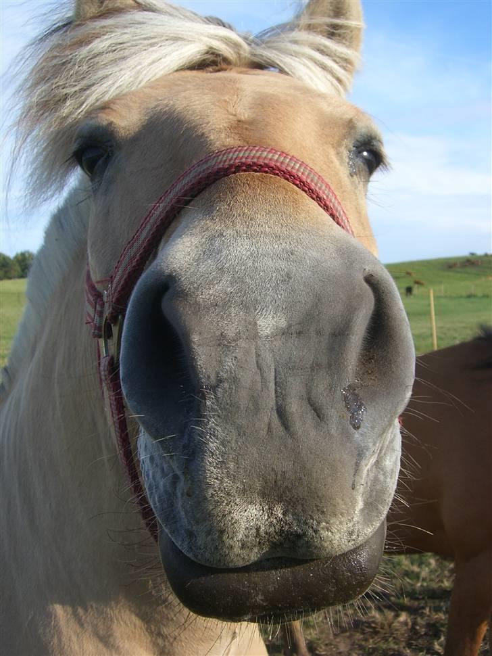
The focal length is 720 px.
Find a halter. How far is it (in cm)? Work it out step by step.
Position in the image: (142, 251)
Opposite edges: (102, 389), (256, 146)
Apparent span = sqrt((256 - 102)**2 + (389 - 146)**2) = 288 px
True span ~ 21.3 cm
Depth = focal length * true span / apparent span = 720 * 21.3 / 288 = 53.2 cm
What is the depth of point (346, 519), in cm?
42.8
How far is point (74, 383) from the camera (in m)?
0.657
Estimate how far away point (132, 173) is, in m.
0.591
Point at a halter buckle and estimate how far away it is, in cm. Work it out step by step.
Position in the image: (111, 337)
Opposite edges: (114, 363), (118, 314)
Apparent span = sqrt((118 - 114)**2 + (363 - 314)**2) = 49 px
True span ~ 3.9 cm
Depth = focal length * true span / apparent span = 720 * 3.9 / 49 = 57.3 cm
